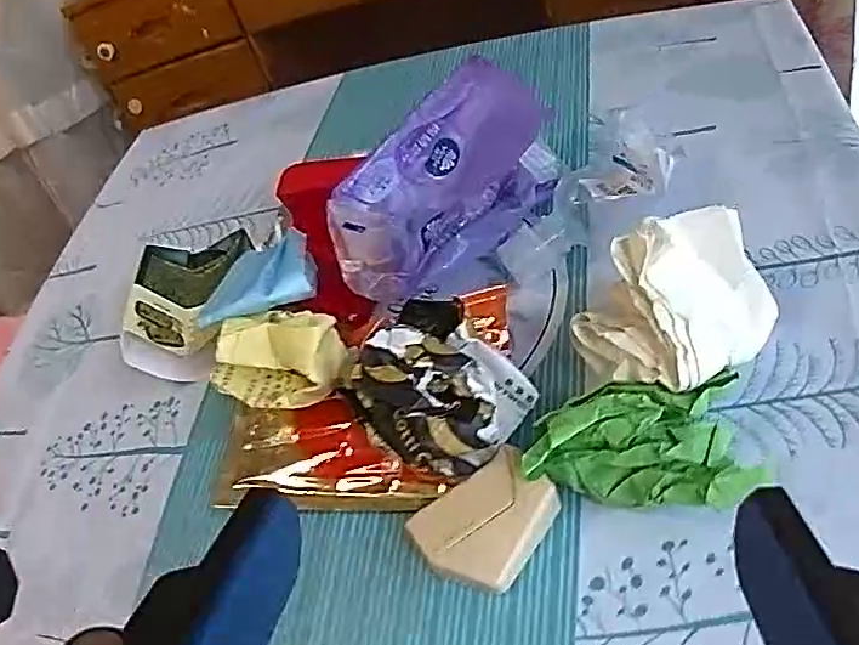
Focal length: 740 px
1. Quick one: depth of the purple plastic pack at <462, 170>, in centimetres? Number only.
43.0
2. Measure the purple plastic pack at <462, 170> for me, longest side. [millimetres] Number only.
149
